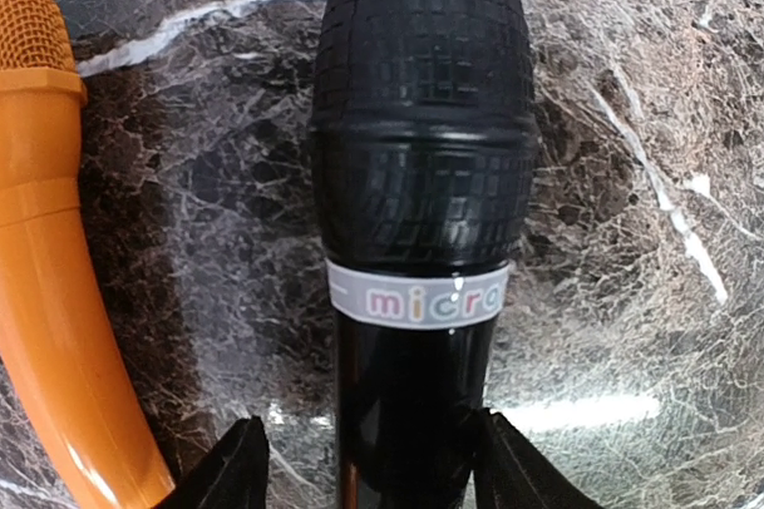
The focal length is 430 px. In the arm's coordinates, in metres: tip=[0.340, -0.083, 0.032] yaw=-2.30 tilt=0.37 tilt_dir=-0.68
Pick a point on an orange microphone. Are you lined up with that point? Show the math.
Orange microphone: pixel (29, 258)
Going straight down, the gripper lands at: (371, 437)
Error right in the image ≈ -0.079 m
Error up in the image ≈ 0.045 m
Image right, in the arm's axes = (cos(yaw), sin(yaw)) = (cos(-2.30), sin(-2.30)) = (-0.666, -0.746)
Image up, in the arm's axes = (-sin(yaw), cos(yaw)) = (0.746, -0.666)
Move = error right * image right + error up * image up = -0.079 * (-0.666, -0.746) + 0.045 * (0.746, -0.666) = (0.086, 0.029) m
Target = tip + move = (0.340, -0.083) + (0.086, 0.029) = (0.426, -0.054) m
Distance to move = sqrt(0.086^2 + 0.029^2) = 0.091 m
Lined up (within 0.02 m)? 0.091 >= 0.02, so no
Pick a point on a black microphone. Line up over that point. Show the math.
Black microphone: pixel (425, 136)
Going straight down, the gripper lands at: (371, 437)
Error right in the image ≈ 0.009 m
Error up in the image ≈ 0.066 m
Image right, in the arm's axes = (cos(yaw), sin(yaw)) = (cos(-2.30), sin(-2.30)) = (-0.666, -0.746)
Image up, in the arm's axes = (-sin(yaw), cos(yaw)) = (0.746, -0.666)
Move = error right * image right + error up * image up = 0.009 * (-0.666, -0.746) + 0.066 * (0.746, -0.666) = (0.043, -0.051) m
Target = tip + move = (0.340, -0.083) + (0.043, -0.051) = (0.383, -0.134) m
Distance to move = sqrt(0.043^2 + (-0.051)^2) = 0.067 m
Already lined up (within 0.02 m)? 0.067 >= 0.02, so no
